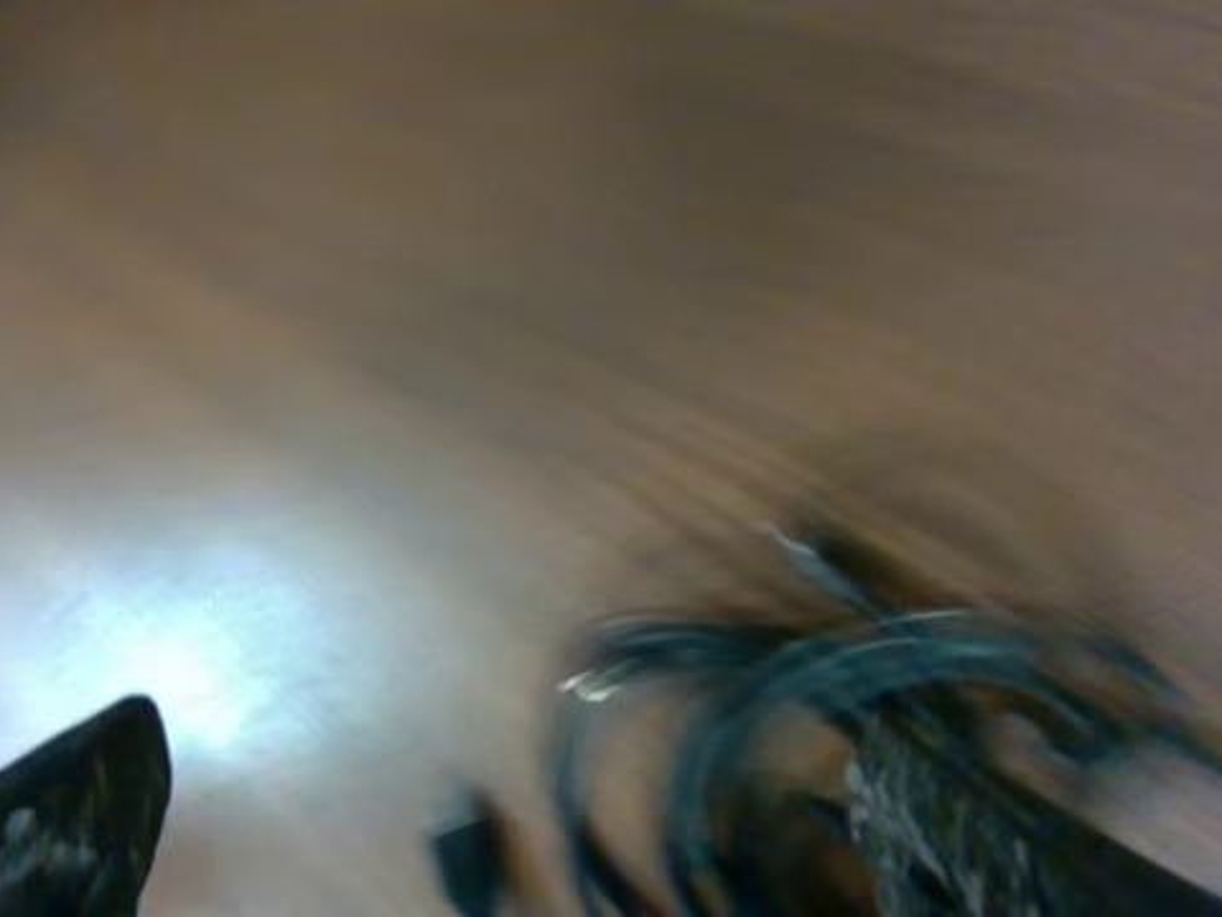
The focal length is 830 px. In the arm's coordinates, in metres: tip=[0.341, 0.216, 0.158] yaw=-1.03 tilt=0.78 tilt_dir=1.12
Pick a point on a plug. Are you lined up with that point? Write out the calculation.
Plug: pixel (469, 854)
Going straight down, the gripper lands at: (791, 679)
Gap right in the picture ≈ -0.108 m
Gap up in the picture ≈ -0.062 m
Picture right, in the arm's axes = (cos(yaw), sin(yaw)) = (cos(-1.03), sin(-1.03)) = (0.515, -0.857)
Picture up, in the arm's axes = (-sin(yaw), cos(yaw)) = (0.857, 0.515)
Move = gap right × picture right + gap up × picture up = -0.108 × (0.515, -0.857) + (-0.062) × (0.857, 0.515) = (-0.109, 0.061) m
Target = tip + move = (0.341, 0.216) + (-0.109, 0.061) = (0.232, 0.277) m
Length of the move = √((-0.109)² + 0.061²) = 0.125 m
Lined up (within 0.02 m)? 0.125 ≥ 0.02, so no
